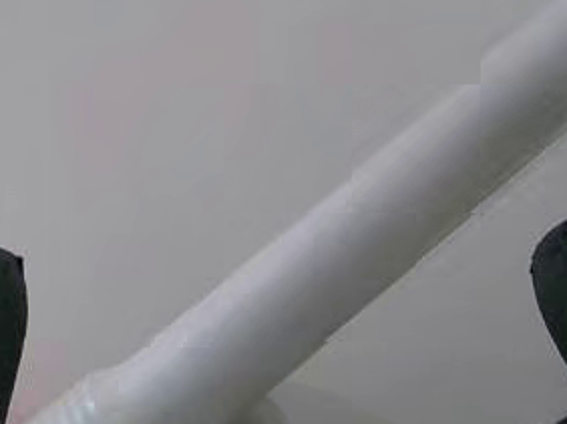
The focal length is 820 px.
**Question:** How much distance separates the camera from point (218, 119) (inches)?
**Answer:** Approximately 33.6 inches

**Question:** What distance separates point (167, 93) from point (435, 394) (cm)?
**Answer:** Approximately 43.9 centimetres

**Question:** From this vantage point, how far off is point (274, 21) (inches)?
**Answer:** Approximately 32.5 inches

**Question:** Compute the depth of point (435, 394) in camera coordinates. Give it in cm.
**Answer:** Approximately 92.2 centimetres

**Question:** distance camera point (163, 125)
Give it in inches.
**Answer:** Approximately 34.5 inches

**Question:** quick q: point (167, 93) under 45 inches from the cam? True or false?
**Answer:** True

